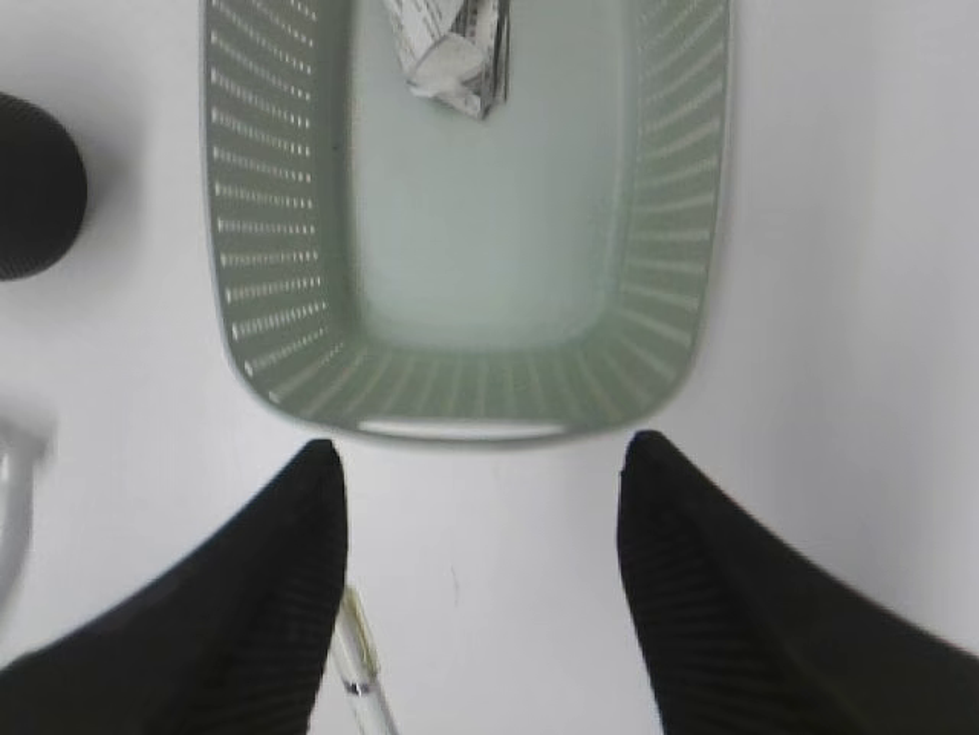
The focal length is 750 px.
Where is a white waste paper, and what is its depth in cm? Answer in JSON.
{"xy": [453, 42], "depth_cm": 27.6}
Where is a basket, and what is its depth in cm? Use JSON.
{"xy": [433, 274], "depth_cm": 30.8}
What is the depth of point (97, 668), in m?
0.06
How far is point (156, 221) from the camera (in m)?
0.30
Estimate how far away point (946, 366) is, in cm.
30.9
